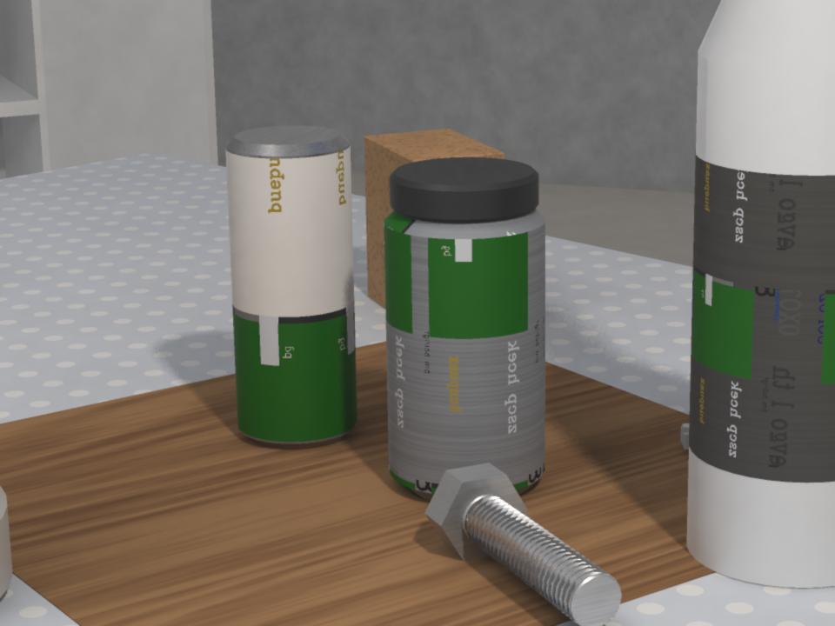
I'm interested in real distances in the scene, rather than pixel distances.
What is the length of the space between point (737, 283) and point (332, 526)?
191 mm

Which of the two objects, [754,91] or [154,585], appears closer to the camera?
[754,91]

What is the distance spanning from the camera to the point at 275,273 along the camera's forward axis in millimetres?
818

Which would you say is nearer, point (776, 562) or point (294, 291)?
point (776, 562)

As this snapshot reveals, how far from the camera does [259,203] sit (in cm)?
81.1

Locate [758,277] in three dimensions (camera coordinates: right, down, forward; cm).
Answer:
(11.7, -1.2, 66.9)

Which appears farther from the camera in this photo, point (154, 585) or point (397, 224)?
point (397, 224)

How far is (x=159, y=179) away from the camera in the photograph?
55.24 inches

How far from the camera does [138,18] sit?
2.236 meters

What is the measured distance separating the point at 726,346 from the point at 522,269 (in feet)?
0.332

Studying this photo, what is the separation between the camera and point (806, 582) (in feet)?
2.275

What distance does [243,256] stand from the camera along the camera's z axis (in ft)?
2.701

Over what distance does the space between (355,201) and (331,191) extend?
0.508m

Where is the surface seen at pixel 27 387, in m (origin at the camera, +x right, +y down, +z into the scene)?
(-0.188, 0.036, 0.936)

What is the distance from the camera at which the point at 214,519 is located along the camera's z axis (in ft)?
2.513

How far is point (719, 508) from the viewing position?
0.701 meters

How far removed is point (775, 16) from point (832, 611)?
8.12 inches
